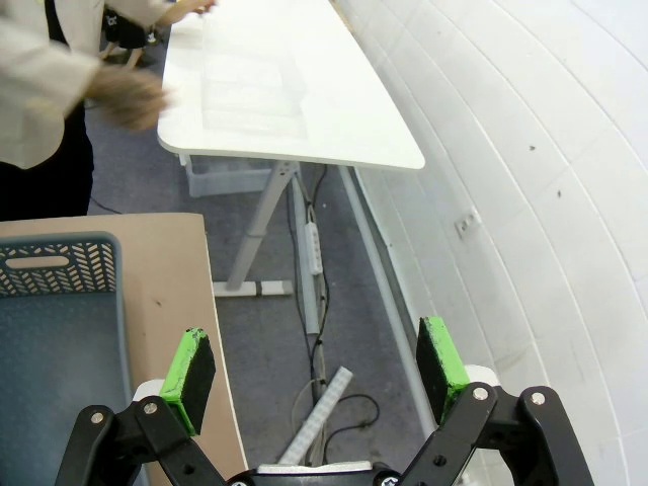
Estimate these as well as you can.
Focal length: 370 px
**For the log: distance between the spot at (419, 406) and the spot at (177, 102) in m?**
1.55 metres

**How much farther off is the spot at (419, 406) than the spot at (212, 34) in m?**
0.83 metres

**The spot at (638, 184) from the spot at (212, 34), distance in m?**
1.10 metres

